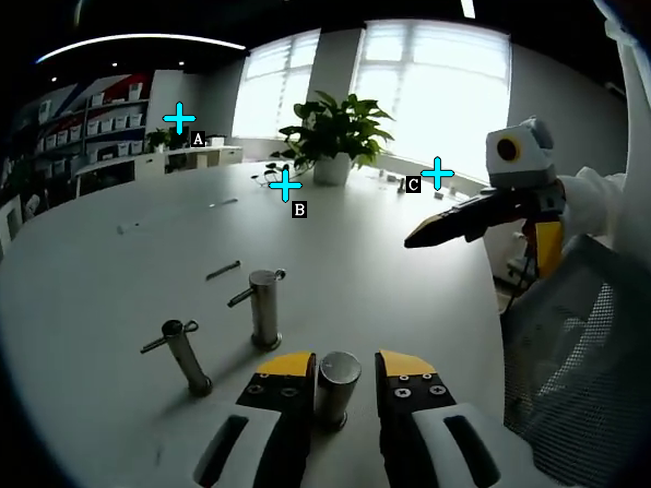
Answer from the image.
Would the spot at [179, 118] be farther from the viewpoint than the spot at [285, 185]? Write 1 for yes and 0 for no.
1
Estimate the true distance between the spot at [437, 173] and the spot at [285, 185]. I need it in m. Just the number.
1.92
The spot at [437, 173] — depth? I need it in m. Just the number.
2.07
